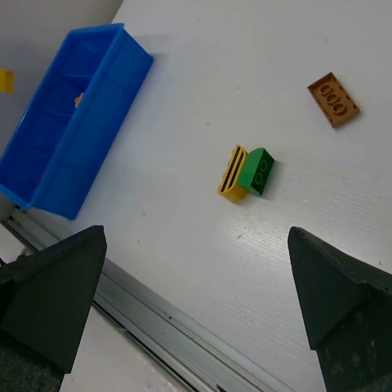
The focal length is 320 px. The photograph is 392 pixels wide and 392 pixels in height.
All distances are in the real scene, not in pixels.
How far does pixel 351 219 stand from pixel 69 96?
24.07 inches

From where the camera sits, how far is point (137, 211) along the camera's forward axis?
482mm

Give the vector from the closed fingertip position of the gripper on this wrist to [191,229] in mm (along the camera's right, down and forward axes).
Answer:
(-5, 25, 263)

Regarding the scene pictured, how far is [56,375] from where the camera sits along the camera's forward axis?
106 millimetres

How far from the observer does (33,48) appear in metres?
0.717

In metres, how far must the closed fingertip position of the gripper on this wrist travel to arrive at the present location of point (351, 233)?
0.212

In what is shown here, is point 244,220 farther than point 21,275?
Yes

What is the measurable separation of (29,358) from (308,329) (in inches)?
3.67

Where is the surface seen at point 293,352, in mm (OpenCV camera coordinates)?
(91, 146, 294)

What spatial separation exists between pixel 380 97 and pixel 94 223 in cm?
43.9

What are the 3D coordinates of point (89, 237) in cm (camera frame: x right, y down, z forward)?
(-4.4, 1.7, 13.3)

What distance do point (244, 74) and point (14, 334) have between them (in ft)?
1.442

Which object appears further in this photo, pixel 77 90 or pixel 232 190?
pixel 77 90

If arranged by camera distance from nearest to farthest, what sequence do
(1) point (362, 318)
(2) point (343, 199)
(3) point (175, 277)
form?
1. (1) point (362, 318)
2. (2) point (343, 199)
3. (3) point (175, 277)

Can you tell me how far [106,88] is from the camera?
542 millimetres

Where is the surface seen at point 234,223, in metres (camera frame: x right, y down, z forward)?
(0.045, 0.032, 0.379)

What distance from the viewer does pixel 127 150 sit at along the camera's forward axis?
548 mm

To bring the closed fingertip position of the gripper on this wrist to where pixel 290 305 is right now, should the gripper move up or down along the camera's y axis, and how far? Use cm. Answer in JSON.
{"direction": "down", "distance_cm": 8.8}

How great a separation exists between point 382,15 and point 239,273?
0.340 m

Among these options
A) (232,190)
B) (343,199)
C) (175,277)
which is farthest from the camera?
(175,277)

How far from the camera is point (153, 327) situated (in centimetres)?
39.6

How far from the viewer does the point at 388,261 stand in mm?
274

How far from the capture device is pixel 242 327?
33.0 centimetres

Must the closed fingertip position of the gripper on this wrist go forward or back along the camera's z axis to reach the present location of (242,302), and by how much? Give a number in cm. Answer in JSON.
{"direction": "forward", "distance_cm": 19.0}

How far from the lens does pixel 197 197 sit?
1.393ft

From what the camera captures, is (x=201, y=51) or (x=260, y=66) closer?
(x=260, y=66)

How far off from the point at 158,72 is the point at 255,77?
21.0cm
